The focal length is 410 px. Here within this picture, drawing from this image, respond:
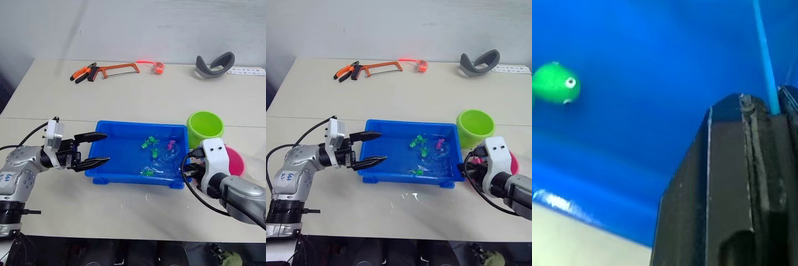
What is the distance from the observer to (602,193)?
108 millimetres

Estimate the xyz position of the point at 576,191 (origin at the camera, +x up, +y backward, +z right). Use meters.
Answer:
(-0.014, -0.110, -0.022)

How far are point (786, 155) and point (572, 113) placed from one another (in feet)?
0.429

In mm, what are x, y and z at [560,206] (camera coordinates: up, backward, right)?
(-18, -111, -25)

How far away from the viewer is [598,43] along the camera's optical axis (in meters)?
0.184

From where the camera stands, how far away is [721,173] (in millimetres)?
64

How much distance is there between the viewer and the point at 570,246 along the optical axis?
0.191 m

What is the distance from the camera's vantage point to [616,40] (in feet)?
0.594

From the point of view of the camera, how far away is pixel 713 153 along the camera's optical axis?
67mm

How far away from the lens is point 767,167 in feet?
0.218

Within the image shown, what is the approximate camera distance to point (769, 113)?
8.0 centimetres

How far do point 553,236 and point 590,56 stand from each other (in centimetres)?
8.0

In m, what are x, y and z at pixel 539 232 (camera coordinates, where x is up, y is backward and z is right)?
(-0.043, -0.196, -0.054)

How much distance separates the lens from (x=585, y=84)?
0.183 metres

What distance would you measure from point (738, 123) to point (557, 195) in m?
0.058
